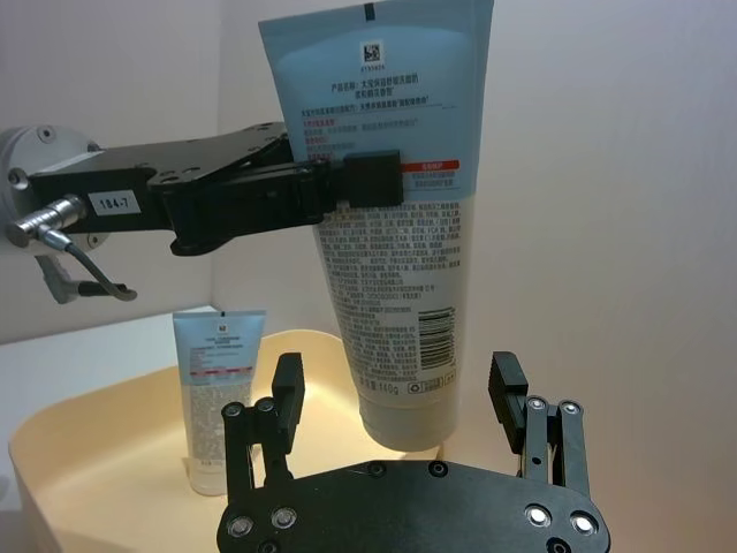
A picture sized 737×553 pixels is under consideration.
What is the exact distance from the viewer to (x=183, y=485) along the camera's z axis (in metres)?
0.425

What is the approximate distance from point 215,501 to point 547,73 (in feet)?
1.563

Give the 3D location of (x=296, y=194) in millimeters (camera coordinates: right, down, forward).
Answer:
(-24, -27, 147)

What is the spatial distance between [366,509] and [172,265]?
2.356 ft

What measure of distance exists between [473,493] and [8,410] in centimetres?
57.8

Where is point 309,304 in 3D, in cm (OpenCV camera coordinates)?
(-8.6, 4.0, 63.7)

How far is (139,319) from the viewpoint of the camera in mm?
715

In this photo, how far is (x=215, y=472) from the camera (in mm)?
407

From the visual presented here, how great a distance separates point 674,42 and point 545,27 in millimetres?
99

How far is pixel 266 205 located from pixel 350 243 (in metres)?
0.035

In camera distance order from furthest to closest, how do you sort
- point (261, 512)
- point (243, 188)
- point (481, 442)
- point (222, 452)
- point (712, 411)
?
1. point (481, 442)
2. point (222, 452)
3. point (712, 411)
4. point (243, 188)
5. point (261, 512)

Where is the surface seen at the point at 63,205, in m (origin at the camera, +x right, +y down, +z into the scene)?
(-0.115, -0.026, 0.167)

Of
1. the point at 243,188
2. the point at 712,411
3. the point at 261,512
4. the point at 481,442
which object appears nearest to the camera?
the point at 261,512

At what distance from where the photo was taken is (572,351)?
1.285 feet

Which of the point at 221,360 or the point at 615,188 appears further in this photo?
the point at 221,360

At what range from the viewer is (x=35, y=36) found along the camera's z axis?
0.549 metres

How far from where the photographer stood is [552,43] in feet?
1.208

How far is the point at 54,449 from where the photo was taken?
0.394 metres

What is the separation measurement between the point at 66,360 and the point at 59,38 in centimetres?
41.2

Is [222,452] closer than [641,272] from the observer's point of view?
No

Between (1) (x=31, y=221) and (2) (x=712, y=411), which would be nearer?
(1) (x=31, y=221)

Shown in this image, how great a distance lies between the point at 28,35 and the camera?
54.5 centimetres

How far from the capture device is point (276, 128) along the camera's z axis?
19.9 cm
